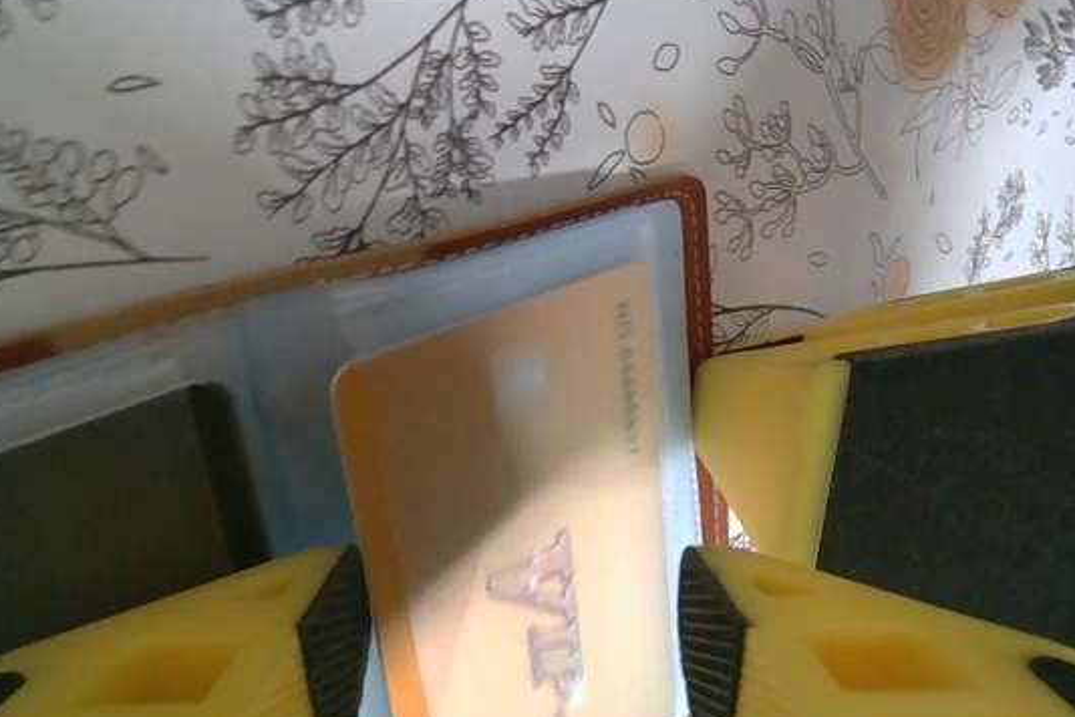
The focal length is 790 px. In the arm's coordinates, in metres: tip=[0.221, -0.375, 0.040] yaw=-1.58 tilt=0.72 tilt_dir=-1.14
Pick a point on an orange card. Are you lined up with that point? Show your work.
Orange card: pixel (504, 436)
Where the gripper would land if lowered vertically: (470, 549)
Gap right in the image ~ 0.006 m
Gap up in the image ~ 0.013 m
Image right, in the arm's axes = (cos(yaw), sin(yaw)) = (cos(-1.58), sin(-1.58)) = (-0.009, -1.000)
Image up, in the arm's axes = (-sin(yaw), cos(yaw)) = (1.000, -0.009)
Move = gap right * image right + gap up * image up = 0.006 * (-0.009, -1.000) + 0.013 * (1.000, -0.009) = (0.013, -0.006) m
Goal = tip + move = (0.221, -0.375) + (0.013, -0.006) = (0.234, -0.381) m
Distance to move = sqrt(0.013**2 + (-0.006)**2) = 0.014 m
Lined up (within 0.02 m)? 0.014 < 0.02, so yes
